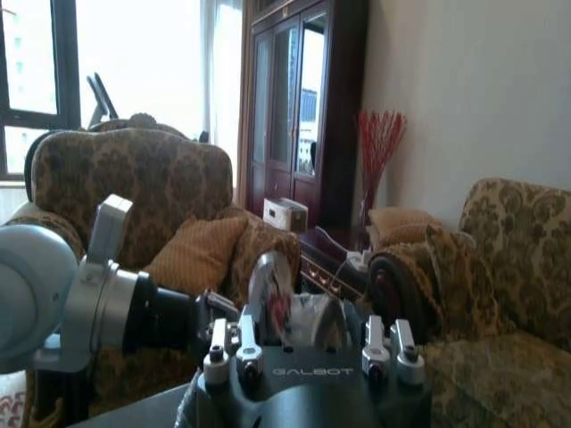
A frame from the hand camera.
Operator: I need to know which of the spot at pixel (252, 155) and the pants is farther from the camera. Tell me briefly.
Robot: This photo doesn't show any pants.
